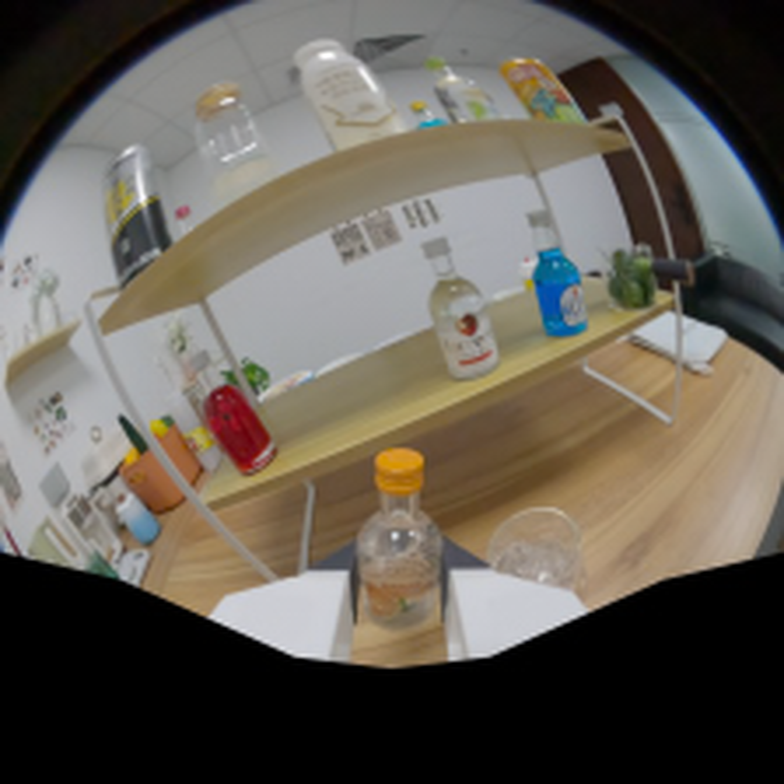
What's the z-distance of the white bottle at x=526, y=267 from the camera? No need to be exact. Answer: 61 centimetres
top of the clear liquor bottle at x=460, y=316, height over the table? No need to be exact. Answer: 25 centimetres
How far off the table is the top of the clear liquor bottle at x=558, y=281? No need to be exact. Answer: 25 centimetres
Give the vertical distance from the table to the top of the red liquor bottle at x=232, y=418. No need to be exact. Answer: 22 centimetres
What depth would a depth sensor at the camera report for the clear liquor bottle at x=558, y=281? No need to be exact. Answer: 19 centimetres
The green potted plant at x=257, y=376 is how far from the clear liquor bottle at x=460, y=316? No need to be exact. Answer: 131 centimetres
